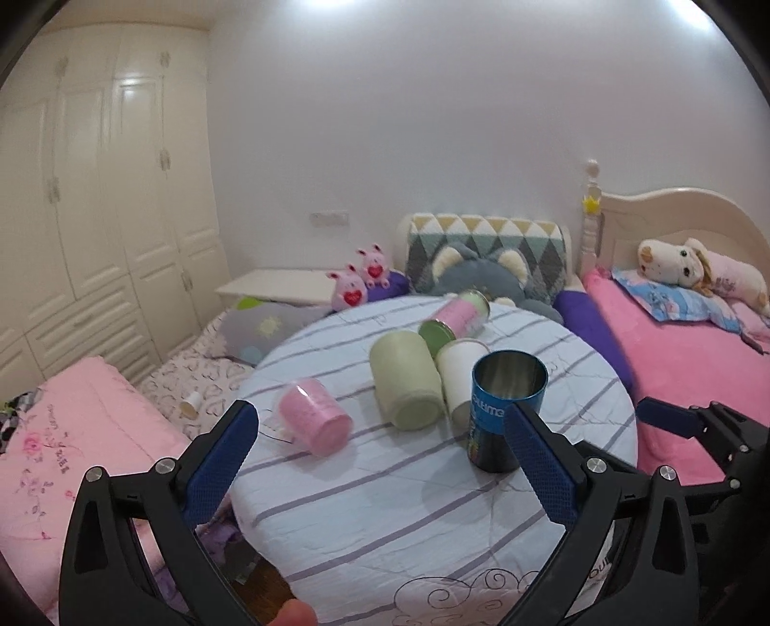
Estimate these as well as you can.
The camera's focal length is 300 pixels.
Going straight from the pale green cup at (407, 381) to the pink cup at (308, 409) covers 10cm.
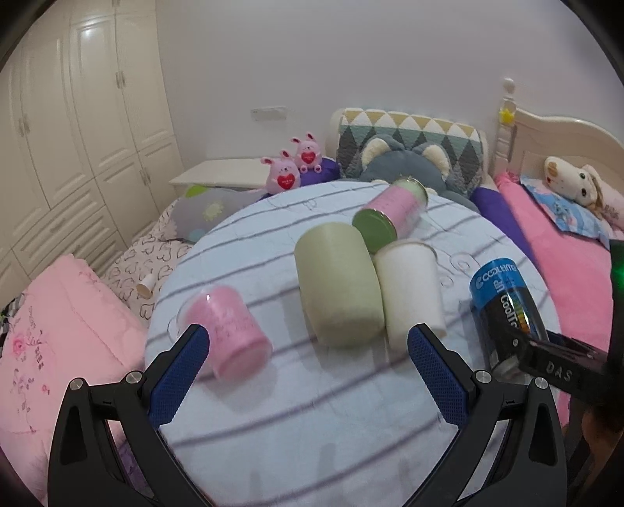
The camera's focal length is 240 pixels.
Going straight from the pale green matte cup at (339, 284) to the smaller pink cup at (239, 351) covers 9cm.
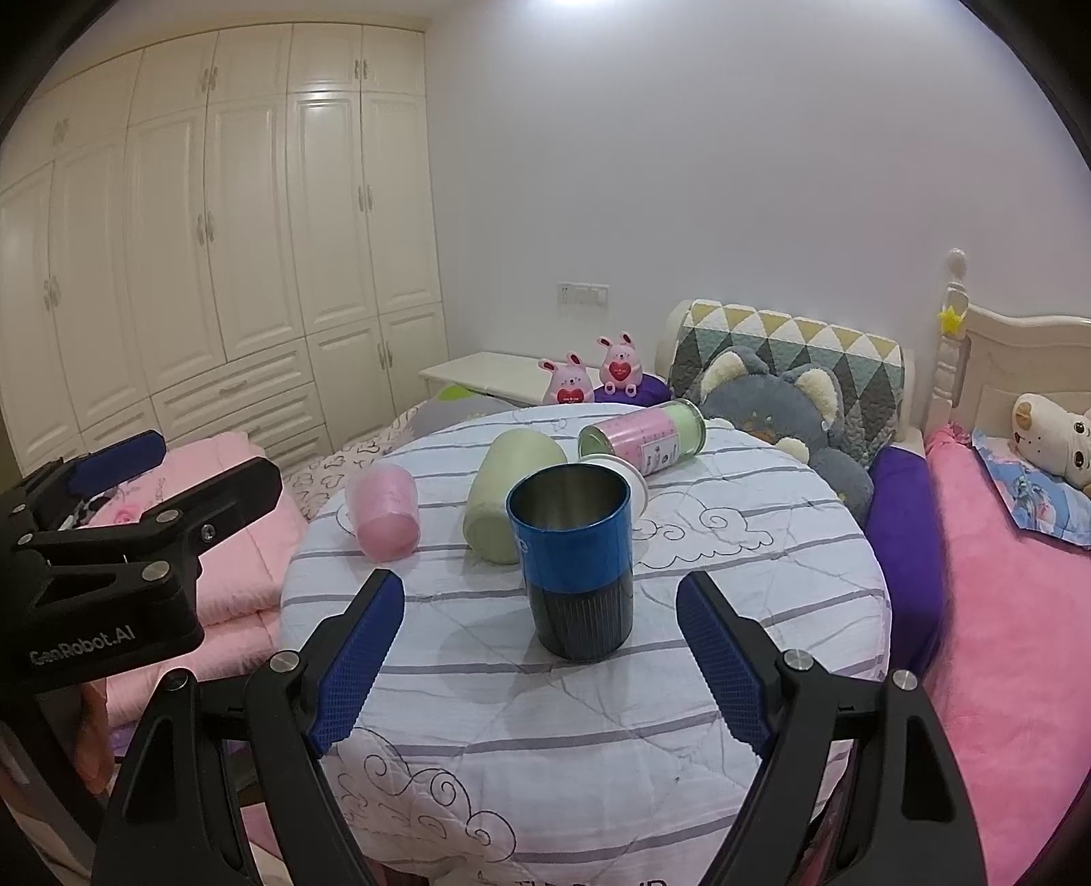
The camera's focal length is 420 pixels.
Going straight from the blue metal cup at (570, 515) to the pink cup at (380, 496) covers 17cm.
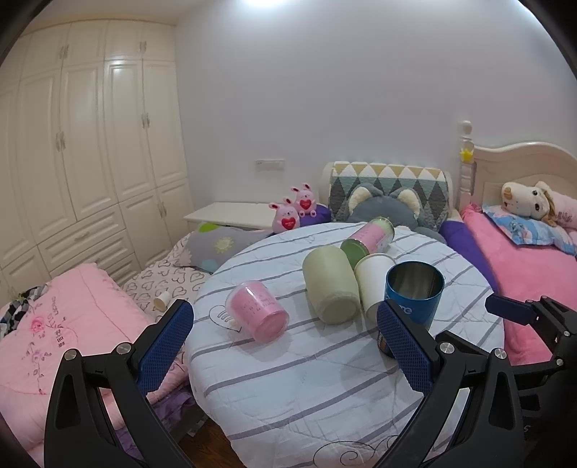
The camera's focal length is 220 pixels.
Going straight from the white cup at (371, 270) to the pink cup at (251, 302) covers 17cm.
